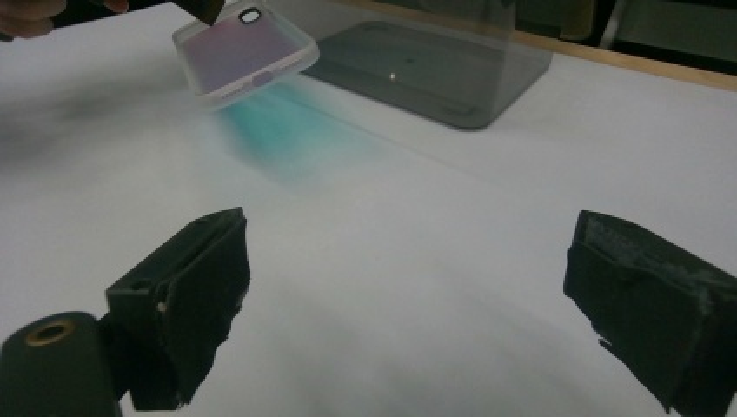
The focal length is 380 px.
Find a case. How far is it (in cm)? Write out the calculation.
Location: (242, 47)
Edge pixels: (185, 73), (292, 23)
Span in the image = √((292 - 185)² + (73 - 23)²) = 118 px
True span ≈ 7.6 cm
Distance from the camera = focal length × true span / span in the image = 380 × 7.6 / 118 = 24.5 cm
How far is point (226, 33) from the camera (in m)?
0.275
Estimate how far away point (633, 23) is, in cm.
138.4
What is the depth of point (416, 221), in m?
0.212
